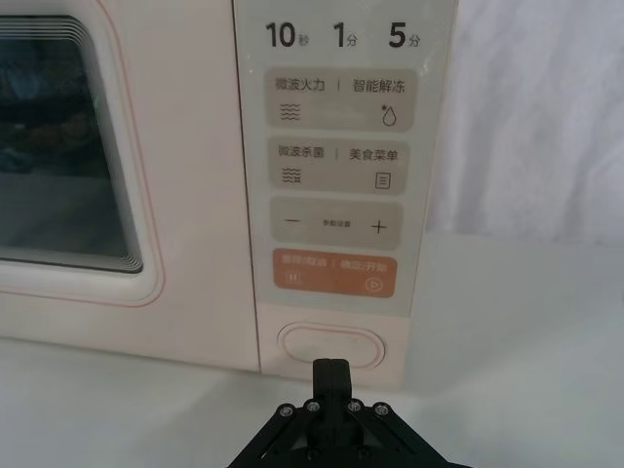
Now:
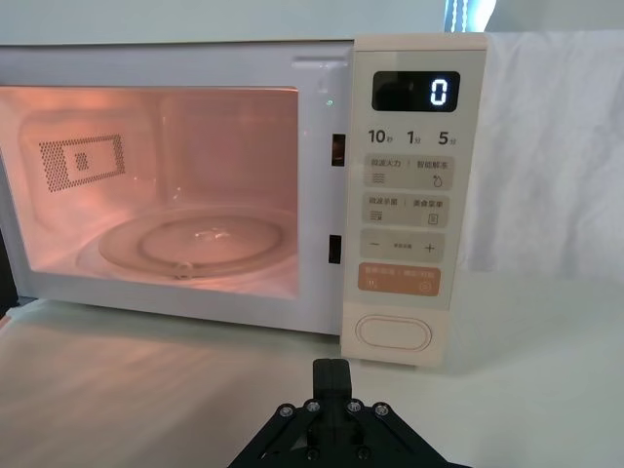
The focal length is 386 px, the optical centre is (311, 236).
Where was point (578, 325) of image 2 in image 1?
[587, 308]
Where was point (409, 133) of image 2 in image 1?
[338, 26]
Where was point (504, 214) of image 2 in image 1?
[499, 162]
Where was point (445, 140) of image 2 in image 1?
[400, 40]
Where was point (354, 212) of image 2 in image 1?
[256, 170]
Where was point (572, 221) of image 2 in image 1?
[582, 170]
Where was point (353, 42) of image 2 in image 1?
out of view
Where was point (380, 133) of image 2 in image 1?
[287, 28]
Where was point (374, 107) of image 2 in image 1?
out of view
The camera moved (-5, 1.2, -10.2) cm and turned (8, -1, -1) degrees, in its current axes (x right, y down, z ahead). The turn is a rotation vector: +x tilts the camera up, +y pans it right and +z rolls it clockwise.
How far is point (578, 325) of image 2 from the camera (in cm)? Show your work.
Same point in image 1: (587, 308)
Lens distortion: small
Without the rotation = (587, 308) rotated by (-8, 1, 1) degrees = (606, 372)
Parallax in y = 372 - 325 = 47 px
Pixels from centre = 372 - 236 = 136 px
Depth = (focal length * move down - pixels from centre * move ahead) / parallax = (386 * 1.2 - 136 * (-10.2)) / 47 = (463.2 - (-1387.2)) / 47 = 1850.4 / 47 = 39.4 cm
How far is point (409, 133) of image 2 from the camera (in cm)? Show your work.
Same point in image 1: (338, 26)
Lens distortion: small
Without the rotation = (338, 26) rotated by (-8, 1, 1) degrees = (346, 92)
Parallax in x = 346 - 409 = -63 px
Pixels from centre = 346 - 311 = 35 px
Depth = (focal length * move right - pixels from centre * move ahead) / parallax = (386 * (-5) - 35 * (-10.2)) / (-63) = (-1930 - (-357)) / (-63) = -1573 / (-63) = 25.0 cm
